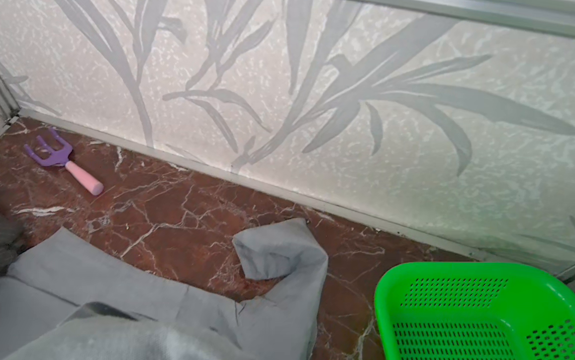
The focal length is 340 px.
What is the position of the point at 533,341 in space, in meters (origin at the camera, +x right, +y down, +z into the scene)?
(0.341, 0.215, 0.545)

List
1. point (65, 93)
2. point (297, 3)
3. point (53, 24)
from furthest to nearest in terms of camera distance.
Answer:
point (65, 93)
point (53, 24)
point (297, 3)

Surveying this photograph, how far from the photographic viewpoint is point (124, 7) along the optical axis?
0.499m

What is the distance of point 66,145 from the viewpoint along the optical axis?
2.201ft

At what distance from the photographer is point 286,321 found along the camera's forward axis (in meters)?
0.477

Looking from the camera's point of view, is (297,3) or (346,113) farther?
(346,113)

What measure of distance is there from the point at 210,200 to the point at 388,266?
1.103 ft

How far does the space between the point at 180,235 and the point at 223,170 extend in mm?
168

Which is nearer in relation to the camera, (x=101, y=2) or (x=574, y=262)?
(x=101, y=2)

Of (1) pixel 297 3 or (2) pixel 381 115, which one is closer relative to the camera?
(1) pixel 297 3

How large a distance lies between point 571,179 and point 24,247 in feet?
2.815

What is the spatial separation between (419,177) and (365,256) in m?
0.151

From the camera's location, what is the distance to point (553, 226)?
0.599 m

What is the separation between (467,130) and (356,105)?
148 mm

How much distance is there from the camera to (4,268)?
0.498 m

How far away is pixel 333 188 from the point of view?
2.200ft

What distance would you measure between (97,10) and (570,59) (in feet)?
2.059

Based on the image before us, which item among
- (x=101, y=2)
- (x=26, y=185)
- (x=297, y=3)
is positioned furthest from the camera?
(x=26, y=185)

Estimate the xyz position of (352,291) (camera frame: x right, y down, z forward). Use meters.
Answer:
(0.100, 0.171, 0.577)

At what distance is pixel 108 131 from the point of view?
72.9 cm

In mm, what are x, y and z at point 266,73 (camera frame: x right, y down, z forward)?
(-37, -153, 528)

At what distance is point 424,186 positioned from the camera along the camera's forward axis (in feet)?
2.004

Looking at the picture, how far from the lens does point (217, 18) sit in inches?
18.86
